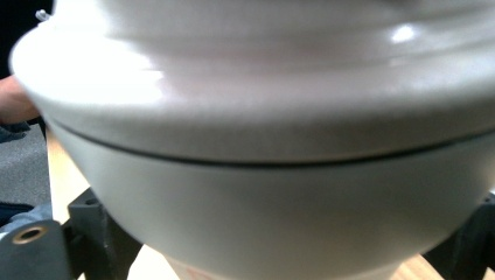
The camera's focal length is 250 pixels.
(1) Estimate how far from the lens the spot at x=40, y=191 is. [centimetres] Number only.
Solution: 113.1
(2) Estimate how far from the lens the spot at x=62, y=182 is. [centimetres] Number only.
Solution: 29.8
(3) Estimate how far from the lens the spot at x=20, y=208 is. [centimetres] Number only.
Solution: 36.7
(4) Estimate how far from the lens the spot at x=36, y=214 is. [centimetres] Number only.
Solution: 35.0
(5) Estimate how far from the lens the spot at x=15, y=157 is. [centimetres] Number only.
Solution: 135.3
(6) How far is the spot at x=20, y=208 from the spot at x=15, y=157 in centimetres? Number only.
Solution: 134.3
